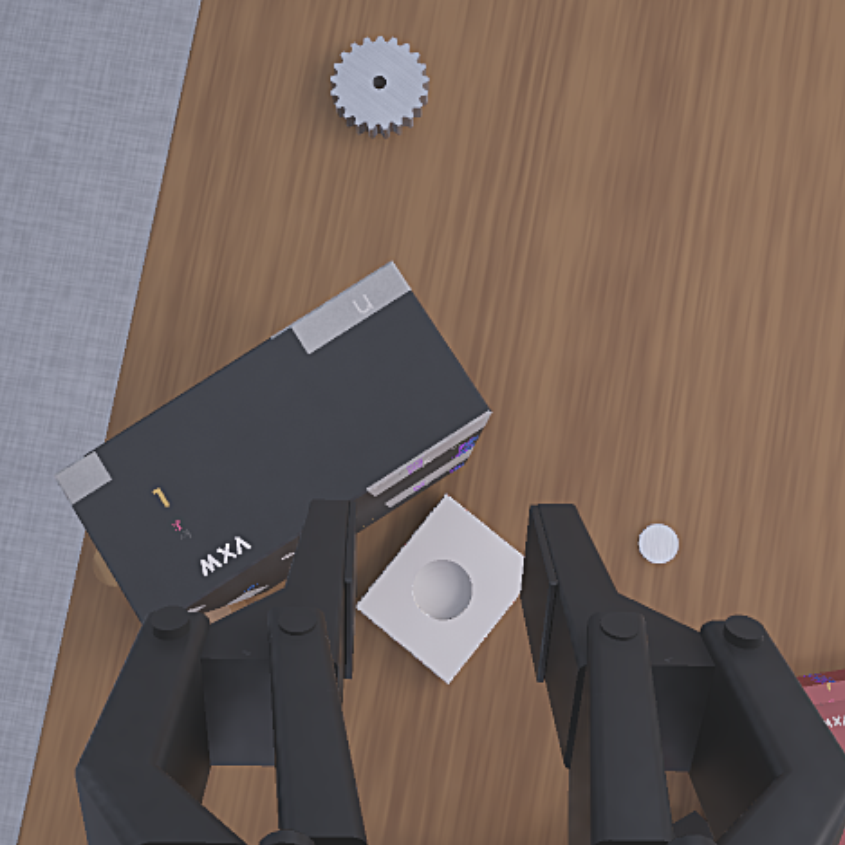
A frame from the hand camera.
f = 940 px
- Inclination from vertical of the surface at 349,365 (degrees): 90
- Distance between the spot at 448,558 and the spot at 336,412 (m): 0.19
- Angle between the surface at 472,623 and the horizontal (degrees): 1
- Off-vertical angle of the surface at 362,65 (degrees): 90
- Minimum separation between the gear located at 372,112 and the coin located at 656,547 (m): 0.22
